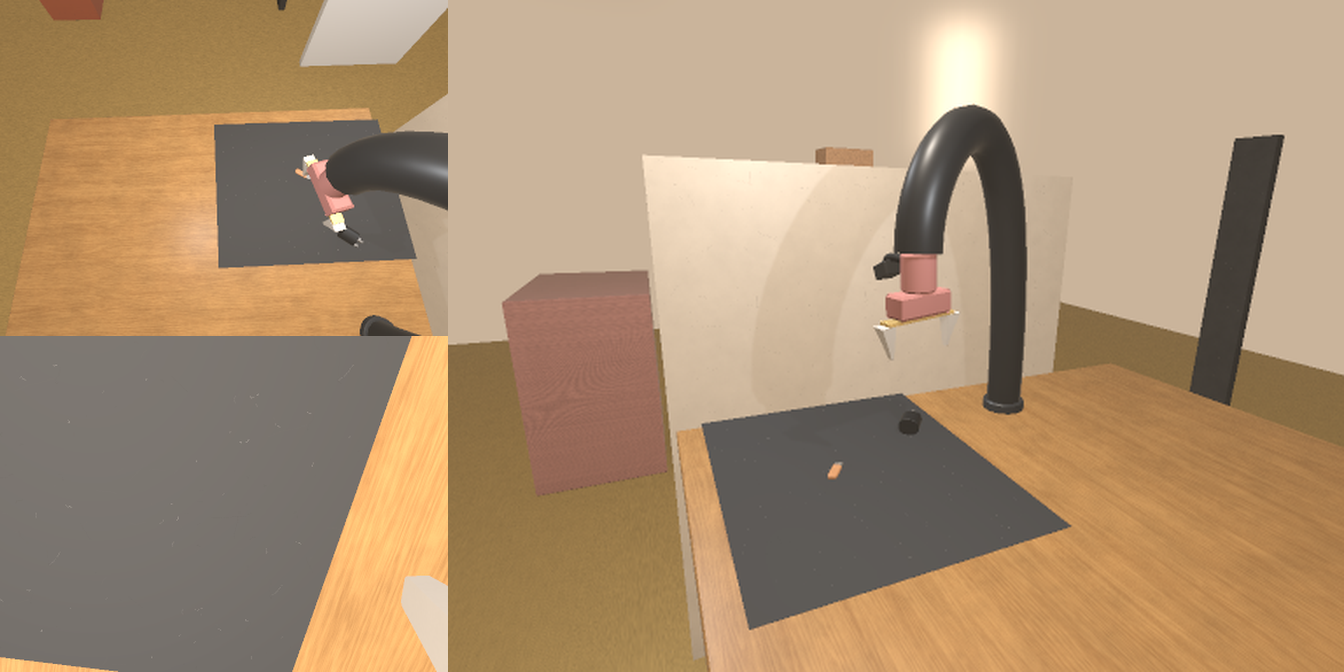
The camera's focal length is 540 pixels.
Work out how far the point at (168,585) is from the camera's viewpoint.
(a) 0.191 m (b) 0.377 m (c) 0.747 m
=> b
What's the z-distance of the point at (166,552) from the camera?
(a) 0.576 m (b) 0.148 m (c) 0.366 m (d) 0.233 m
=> c
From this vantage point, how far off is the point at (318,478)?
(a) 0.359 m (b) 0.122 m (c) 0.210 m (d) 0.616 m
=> a
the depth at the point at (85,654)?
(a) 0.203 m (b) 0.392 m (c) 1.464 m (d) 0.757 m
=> b
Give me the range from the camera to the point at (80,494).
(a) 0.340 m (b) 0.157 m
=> a
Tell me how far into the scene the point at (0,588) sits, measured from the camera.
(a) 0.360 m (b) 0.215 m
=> a
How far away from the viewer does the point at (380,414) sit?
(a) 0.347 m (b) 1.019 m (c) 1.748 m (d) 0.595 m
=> a
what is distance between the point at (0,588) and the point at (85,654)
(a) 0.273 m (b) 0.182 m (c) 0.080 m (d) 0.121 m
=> c
